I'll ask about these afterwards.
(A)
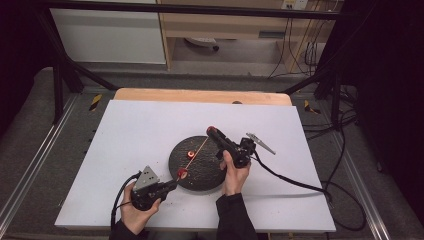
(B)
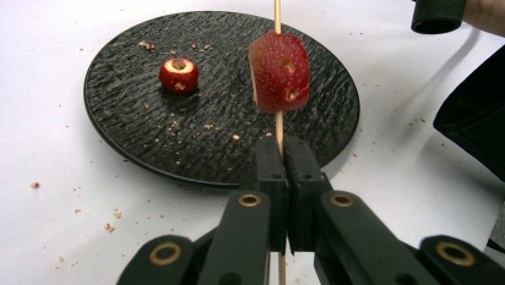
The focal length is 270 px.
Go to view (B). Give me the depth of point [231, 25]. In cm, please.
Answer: 27.2 cm.
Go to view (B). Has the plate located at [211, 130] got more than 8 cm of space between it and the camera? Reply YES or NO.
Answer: YES.
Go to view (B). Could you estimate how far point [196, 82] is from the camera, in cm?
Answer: 21.0 cm.
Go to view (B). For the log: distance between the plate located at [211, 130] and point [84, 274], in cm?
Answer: 10.9 cm.
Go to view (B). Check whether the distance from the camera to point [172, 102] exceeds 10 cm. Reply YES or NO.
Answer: YES.
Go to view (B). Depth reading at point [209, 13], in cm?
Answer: 27.4 cm.
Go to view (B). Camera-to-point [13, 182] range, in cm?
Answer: 15.6 cm.
